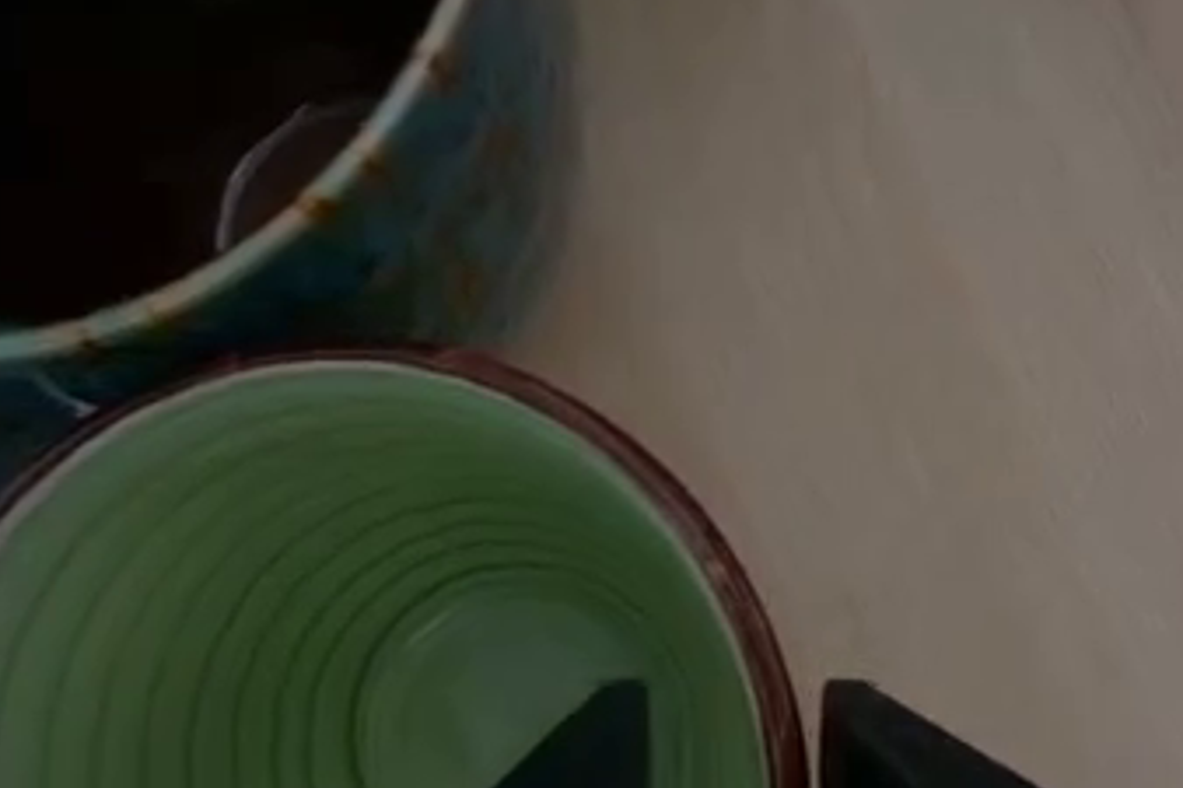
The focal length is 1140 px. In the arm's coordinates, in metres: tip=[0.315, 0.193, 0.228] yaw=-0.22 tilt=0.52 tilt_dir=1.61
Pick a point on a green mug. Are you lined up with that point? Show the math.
Green mug: pixel (313, 744)
Going straight down, the gripper lands at: (757, 742)
Offset right in the picture: about -0.063 m
Offset up in the picture: about -0.001 m
Picture right, in the arm's axes = (cos(yaw), sin(yaw)) = (cos(-0.22), sin(-0.22)) = (0.976, -0.218)
Picture up, in the arm's axes = (-sin(yaw), cos(yaw)) = (0.218, 0.976)
Move = offset right * picture right + offset up * picture up = -0.063 * (0.976, -0.218) + (-0.001) * (0.218, 0.976) = (-0.062, 0.013) m
New position = tip + move = (0.315, 0.193) + (-0.062, 0.013) = (0.253, 0.206) m
Distance to move = sqrt((-0.062)^2 + 0.013^2) = 0.063 m
Lined up (within 0.02 m)? 0.063 >= 0.02, so no
